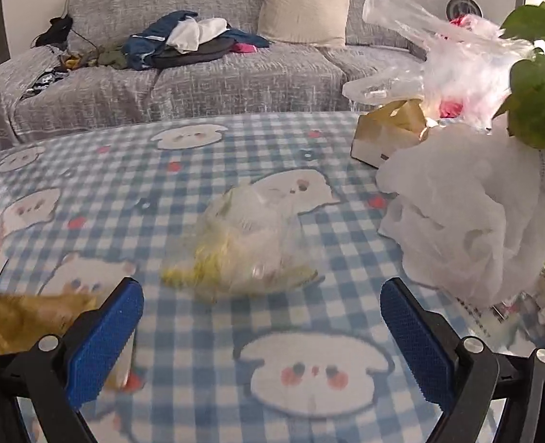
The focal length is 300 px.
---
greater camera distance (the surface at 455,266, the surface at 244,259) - The surface at 455,266.
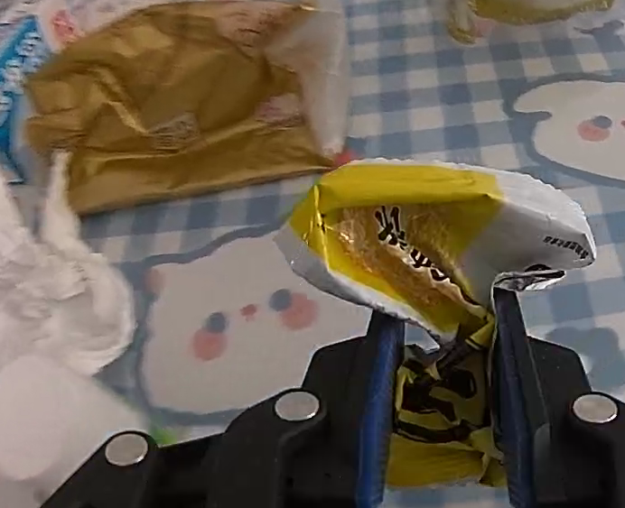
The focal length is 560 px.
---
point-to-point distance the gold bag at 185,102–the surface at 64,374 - 13 cm.
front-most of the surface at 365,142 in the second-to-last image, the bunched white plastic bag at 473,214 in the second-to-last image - The bunched white plastic bag at 473,214 in the second-to-last image.
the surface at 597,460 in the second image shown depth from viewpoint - 7 cm.
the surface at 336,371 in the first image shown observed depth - 19 cm.
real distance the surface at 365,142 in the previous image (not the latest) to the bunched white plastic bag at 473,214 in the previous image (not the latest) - 18 cm.
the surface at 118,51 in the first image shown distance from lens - 101 cm.
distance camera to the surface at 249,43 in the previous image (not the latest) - 108 cm.
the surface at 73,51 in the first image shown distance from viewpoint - 108 cm.
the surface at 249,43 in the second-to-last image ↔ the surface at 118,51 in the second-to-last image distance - 59 cm.
